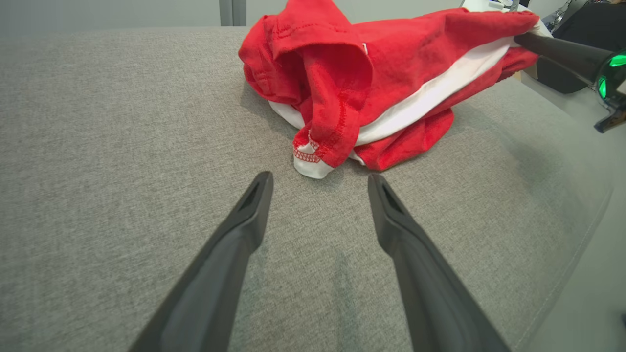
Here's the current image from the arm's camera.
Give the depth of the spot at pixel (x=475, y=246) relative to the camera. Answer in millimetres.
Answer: The camera is 159 millimetres from the spot at pixel (x=475, y=246).
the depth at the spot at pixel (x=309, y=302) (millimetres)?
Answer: It's about 116 millimetres away.
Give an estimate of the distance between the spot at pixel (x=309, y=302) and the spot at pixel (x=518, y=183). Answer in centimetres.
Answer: My estimate is 21.9 centimetres.
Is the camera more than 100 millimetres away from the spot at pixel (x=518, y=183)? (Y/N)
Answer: Y.
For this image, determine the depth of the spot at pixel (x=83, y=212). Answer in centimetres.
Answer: Roughly 11.3 centimetres from the viewpoint.
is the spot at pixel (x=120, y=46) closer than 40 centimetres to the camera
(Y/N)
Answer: Y.
